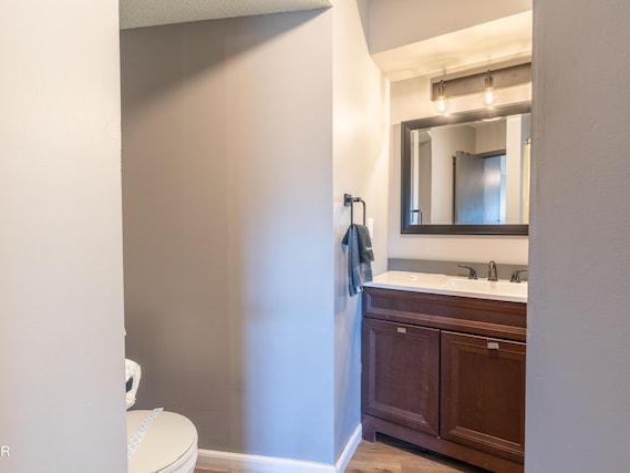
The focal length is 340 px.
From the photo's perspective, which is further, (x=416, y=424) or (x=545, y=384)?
(x=416, y=424)

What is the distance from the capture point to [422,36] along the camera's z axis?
1.85 metres

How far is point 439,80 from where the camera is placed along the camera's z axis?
218 cm

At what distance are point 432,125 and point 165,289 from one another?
1912 millimetres

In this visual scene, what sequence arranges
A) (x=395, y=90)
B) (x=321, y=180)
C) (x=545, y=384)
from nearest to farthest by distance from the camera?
(x=545, y=384) < (x=321, y=180) < (x=395, y=90)

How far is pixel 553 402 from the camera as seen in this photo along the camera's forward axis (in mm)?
610

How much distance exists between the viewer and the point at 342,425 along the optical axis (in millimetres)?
1717

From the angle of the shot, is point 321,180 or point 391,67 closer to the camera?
point 321,180

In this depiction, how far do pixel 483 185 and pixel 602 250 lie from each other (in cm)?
176

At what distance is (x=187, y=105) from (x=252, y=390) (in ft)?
4.77

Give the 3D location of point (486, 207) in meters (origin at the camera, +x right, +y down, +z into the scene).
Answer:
(1.06, -0.18, 2.09)

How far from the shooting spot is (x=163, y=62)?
171cm

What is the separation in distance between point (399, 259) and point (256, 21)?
5.42ft

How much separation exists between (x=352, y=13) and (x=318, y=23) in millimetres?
347

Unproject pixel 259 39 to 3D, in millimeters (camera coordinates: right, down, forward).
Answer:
(-260, -924, 1579)

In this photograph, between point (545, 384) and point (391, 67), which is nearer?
point (545, 384)

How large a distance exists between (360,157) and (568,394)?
150 centimetres

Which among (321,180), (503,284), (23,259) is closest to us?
(23,259)

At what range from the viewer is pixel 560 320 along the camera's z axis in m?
0.58

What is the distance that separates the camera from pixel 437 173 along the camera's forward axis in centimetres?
224

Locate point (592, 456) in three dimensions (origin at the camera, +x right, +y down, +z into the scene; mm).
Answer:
(425, 337, 516)

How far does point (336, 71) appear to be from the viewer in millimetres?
1536

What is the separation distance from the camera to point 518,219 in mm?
1987
